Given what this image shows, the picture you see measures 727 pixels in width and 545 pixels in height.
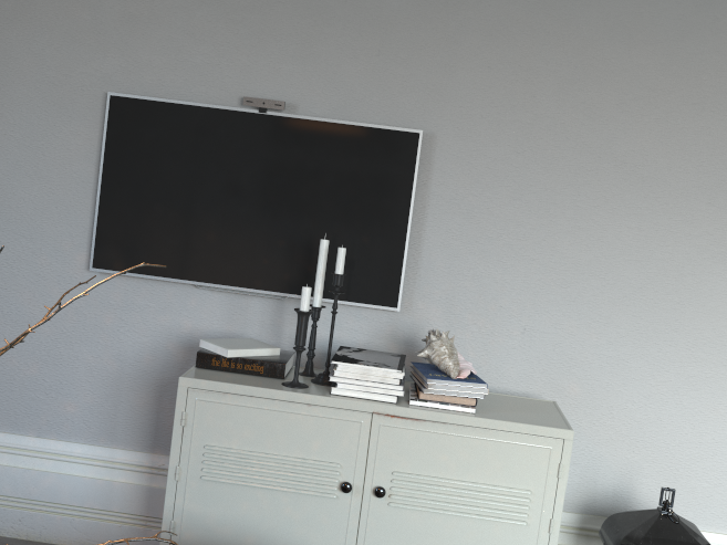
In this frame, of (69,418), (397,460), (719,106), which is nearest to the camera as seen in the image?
(397,460)

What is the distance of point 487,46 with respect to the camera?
3.23 metres

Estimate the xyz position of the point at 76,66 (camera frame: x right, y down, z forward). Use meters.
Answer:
(-0.97, -0.70, 3.31)

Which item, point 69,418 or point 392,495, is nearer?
point 392,495

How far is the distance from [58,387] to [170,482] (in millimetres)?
762

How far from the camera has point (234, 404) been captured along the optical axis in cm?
285

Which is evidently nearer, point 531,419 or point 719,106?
point 531,419

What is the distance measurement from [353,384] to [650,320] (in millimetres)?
1078

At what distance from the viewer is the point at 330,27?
3.25 m

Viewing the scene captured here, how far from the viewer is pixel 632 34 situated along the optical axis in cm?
320

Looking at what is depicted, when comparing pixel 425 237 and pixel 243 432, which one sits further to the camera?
pixel 425 237

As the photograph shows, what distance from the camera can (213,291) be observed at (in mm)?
3356

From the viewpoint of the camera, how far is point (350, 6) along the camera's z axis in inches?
128

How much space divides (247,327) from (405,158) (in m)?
0.79

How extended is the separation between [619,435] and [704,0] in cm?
146

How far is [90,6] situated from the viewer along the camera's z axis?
10.8 feet

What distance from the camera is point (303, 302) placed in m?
2.90

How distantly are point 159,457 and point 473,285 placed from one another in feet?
4.04

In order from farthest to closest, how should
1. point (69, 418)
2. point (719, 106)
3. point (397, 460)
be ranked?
point (69, 418), point (719, 106), point (397, 460)

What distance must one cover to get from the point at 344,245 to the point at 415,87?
577 millimetres

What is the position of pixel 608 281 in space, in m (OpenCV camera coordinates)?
(0.82, 0.03, 3.27)

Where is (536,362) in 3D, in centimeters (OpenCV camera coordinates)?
(58, 30, 331)

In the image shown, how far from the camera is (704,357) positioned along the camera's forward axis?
3.28 meters
